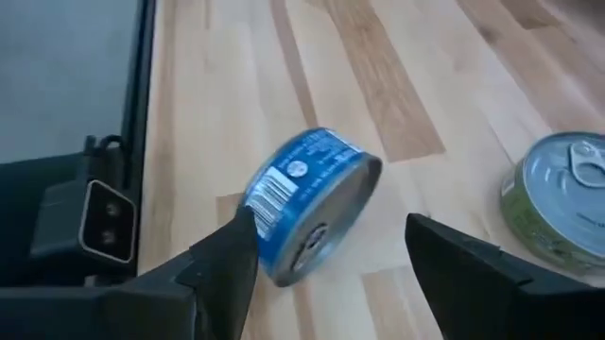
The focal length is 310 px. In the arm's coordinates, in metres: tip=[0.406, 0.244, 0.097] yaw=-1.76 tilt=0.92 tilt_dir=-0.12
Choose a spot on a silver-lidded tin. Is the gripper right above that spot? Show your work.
Silver-lidded tin: pixel (309, 189)
Going straight down, the gripper lands at: (338, 282)
Error right in the picture ≈ -0.011 m
Error up in the picture ≈ 0.019 m
Picture right, in the arm's axes = (cos(yaw), sin(yaw)) = (cos(-1.76), sin(-1.76)) = (-0.188, -0.982)
Picture up, in the arm's axes = (-sin(yaw), cos(yaw)) = (0.982, -0.188)
Move = error right · picture right + error up · picture up = -0.011 · (-0.188, -0.982) + 0.019 · (0.982, -0.188) = (0.021, 0.007) m
Goal = tip + move = (0.406, 0.244) + (0.021, 0.007) = (0.427, 0.251) m
Distance to move = √(0.021² + 0.007²) = 0.022 m
Lined up (within 0.02 m)? 0.022 ≥ 0.02, so no
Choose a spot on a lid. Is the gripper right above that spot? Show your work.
Lid: pixel (563, 166)
Going straight down, the gripper lands at: (338, 282)
Error right in the picture ≈ 0.143 m
Error up in the picture ≈ 0.061 m
Picture right, in the arm's axes = (cos(yaw), sin(yaw)) = (cos(-1.76), sin(-1.76)) = (-0.188, -0.982)
Picture up, in the arm's axes = (-sin(yaw), cos(yaw)) = (0.982, -0.188)
Move = error right · picture right + error up · picture up = 0.143 · (-0.188, -0.982) + 0.061 · (0.982, -0.188) = (0.033, -0.152) m
Goal = tip + move = (0.406, 0.244) + (0.033, -0.152) = (0.439, 0.092) m
Distance to move = √(0.033² + (-0.152)²) = 0.156 m
Lined up (within 0.02 m)? 0.156 ≥ 0.02, so no
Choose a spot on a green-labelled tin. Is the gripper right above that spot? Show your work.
Green-labelled tin: pixel (553, 185)
Going straight down, the gripper lands at: (338, 282)
Error right in the picture ≈ 0.131 m
Error up in the picture ≈ 0.049 m
Picture right, in the arm's axes = (cos(yaw), sin(yaw)) = (cos(-1.76), sin(-1.76)) = (-0.188, -0.982)
Picture up, in the arm's axes = (-sin(yaw), cos(yaw)) = (0.982, -0.188)
Move = error right · picture right + error up · picture up = 0.131 · (-0.188, -0.982) + 0.049 · (0.982, -0.188) = (0.023, -0.138) m
Goal = tip + move = (0.406, 0.244) + (0.023, -0.138) = (0.429, 0.106) m
Distance to move = √(0.023² + (-0.138)²) = 0.140 m
Lined up (within 0.02 m)? 0.140 ≥ 0.02, so no
